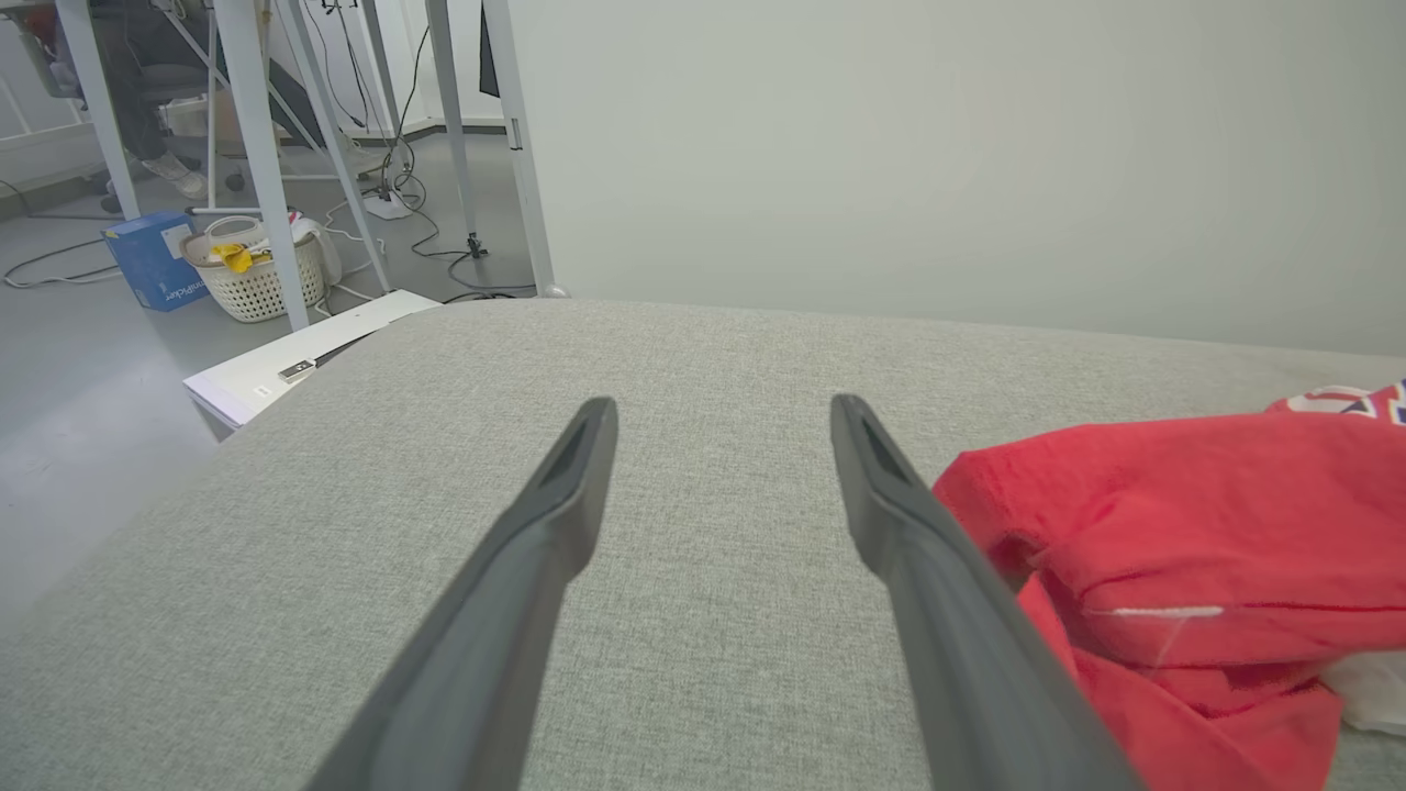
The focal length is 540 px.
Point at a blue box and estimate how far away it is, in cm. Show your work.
Position in the image: (144, 240)
Endpoints: (144, 217), (174, 307)
Size in pixels = √((174 − 144)² + (307 − 217)²) = 95 px
Actual size ≈ 19.1 cm
Depth = focal length × actual size / size in pixels = 540 × 19.1 / 95 = 108.6 cm
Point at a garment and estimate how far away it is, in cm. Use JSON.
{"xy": [138, 40], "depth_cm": 153.3}
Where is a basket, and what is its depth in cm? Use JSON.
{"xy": [246, 292], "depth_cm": 102.1}
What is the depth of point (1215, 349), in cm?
35.9
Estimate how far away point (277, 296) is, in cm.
105.3
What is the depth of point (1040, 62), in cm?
45.0
